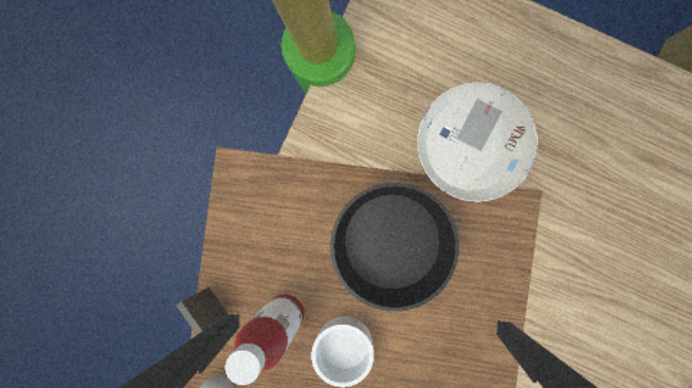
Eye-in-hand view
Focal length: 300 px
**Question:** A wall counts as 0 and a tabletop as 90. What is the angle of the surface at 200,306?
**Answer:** 0 degrees

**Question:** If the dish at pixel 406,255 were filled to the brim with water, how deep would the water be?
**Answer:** 42 millimetres

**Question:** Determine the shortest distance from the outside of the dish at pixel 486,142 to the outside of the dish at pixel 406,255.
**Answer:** 17 millimetres

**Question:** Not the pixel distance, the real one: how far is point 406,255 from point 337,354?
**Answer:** 154 millimetres

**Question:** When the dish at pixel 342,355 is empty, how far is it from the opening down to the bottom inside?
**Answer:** 28 millimetres

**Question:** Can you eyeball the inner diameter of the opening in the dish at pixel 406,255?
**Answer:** 135 millimetres

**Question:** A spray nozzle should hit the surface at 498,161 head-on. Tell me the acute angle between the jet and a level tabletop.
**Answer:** 90 degrees

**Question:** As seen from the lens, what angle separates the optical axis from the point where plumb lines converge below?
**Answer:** 5 degrees

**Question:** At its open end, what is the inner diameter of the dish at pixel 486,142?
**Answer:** 139 millimetres

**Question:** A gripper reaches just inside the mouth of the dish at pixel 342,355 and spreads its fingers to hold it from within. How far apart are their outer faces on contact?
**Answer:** 64 millimetres

